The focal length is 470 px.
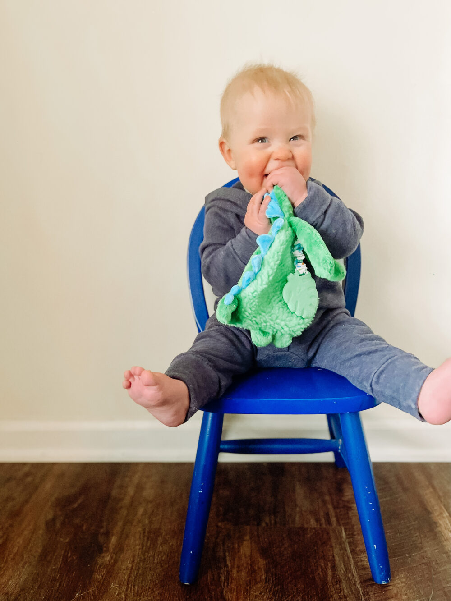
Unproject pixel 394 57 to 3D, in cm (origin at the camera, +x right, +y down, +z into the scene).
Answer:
(36, -51, 100)

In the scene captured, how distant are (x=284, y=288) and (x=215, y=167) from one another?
45 centimetres

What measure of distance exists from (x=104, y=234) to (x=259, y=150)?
0.47 meters

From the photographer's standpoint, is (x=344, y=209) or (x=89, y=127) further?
(x=89, y=127)

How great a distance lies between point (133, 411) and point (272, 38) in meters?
0.94

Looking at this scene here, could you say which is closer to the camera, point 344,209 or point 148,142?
point 344,209

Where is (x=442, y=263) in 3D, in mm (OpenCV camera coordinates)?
(499, -84, 1089)

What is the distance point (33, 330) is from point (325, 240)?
2.60ft

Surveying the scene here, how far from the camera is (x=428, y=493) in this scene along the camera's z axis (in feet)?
3.46

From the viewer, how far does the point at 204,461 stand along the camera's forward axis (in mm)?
836

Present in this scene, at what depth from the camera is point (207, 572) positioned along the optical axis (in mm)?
858

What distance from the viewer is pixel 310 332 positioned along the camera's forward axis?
2.79 feet

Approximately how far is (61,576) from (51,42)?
3.54ft

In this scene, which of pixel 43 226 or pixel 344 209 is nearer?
pixel 344 209

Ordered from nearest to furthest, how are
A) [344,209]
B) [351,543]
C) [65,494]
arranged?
[344,209]
[351,543]
[65,494]

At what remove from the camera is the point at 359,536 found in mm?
937

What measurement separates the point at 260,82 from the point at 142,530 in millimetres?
891

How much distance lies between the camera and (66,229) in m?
1.12

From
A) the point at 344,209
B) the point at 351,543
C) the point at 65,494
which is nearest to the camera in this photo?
the point at 344,209

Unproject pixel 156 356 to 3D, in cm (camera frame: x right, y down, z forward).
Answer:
(-17, 14, 118)

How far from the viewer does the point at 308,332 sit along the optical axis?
85cm

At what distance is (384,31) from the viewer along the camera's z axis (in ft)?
3.25

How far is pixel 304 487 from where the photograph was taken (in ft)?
3.61
